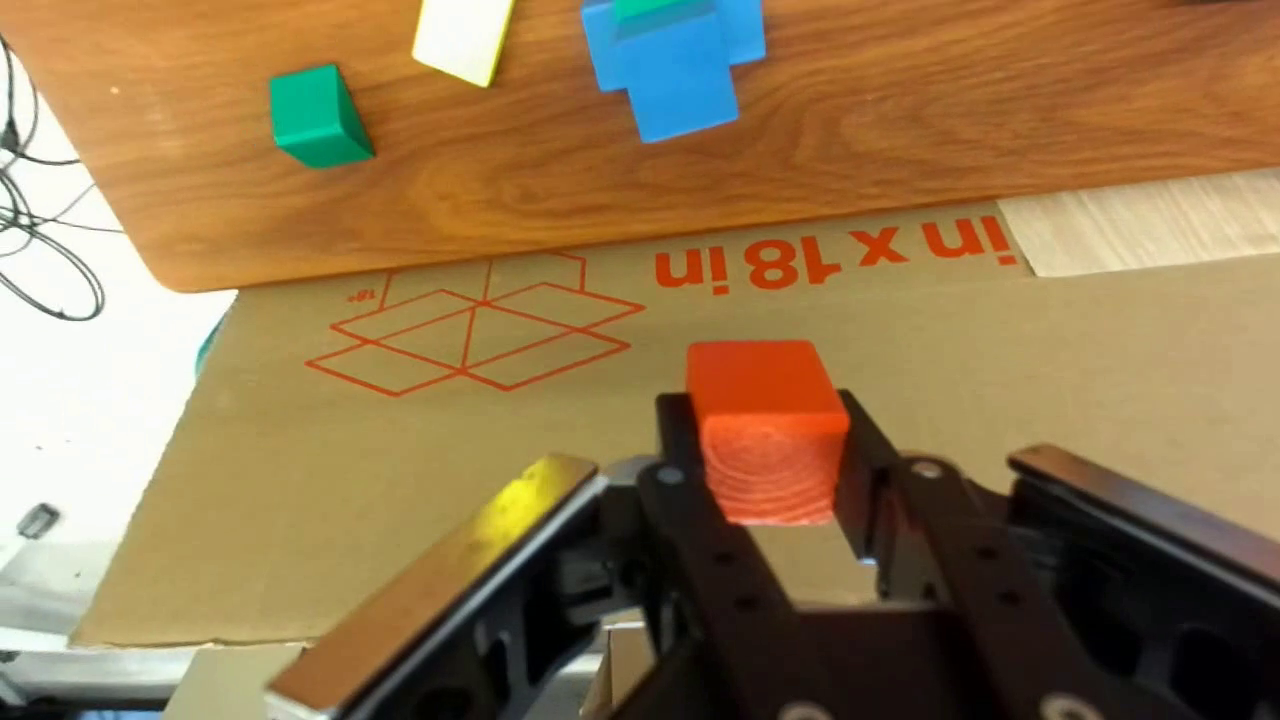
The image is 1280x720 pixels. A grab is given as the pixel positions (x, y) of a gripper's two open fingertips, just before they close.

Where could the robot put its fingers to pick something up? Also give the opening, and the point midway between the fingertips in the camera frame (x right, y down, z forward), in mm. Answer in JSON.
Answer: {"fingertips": [[266, 132], [381, 109]], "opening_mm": 52, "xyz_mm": [-131, -99, 303]}

